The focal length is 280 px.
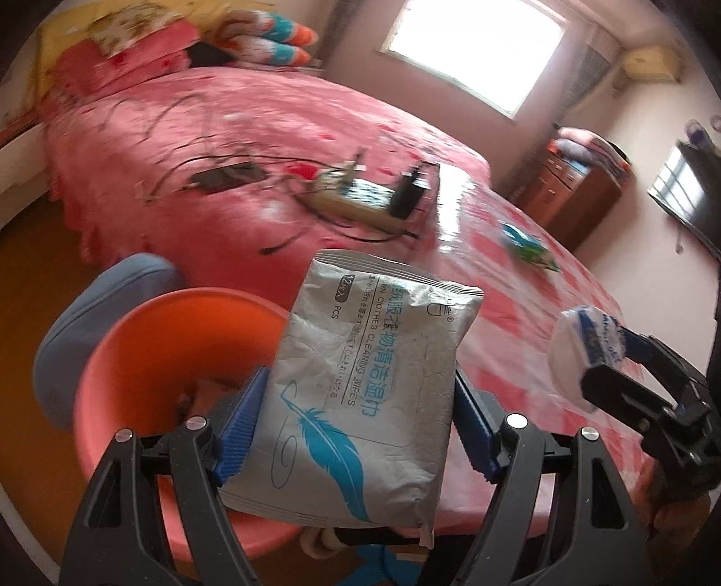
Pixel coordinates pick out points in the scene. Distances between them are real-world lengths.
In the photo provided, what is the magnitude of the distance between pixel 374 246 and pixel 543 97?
2.689 metres

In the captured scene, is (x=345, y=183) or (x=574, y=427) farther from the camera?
(x=345, y=183)

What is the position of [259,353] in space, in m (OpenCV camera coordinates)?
(-0.096, 0.058, 0.259)

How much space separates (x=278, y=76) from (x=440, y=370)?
1705 millimetres

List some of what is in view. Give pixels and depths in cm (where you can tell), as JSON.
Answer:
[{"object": "blue-grey cushion", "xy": [90, 316]}, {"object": "silver wipes pack", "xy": [361, 397], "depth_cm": 9.7}, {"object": "pink bed", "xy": [225, 135], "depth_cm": 49.0}, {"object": "power strip", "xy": [356, 194], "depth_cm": 42.8}, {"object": "orange bin", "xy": [135, 361], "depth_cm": 18.1}]

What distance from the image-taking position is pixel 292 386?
0.325 ft

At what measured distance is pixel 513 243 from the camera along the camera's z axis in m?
0.338

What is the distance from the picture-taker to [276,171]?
1.472 ft

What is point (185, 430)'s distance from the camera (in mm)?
63

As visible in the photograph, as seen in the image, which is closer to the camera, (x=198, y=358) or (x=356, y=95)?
(x=198, y=358)

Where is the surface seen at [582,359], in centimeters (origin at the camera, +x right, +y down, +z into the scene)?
(9.9, 2.8, 8.9)

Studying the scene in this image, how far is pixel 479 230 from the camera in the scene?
343 mm

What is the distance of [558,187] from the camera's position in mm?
1405

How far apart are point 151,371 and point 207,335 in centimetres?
7.1

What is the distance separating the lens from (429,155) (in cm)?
83.1

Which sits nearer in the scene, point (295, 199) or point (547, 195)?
point (295, 199)

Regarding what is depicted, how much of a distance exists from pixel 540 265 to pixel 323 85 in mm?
1584

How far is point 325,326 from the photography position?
4.66 inches
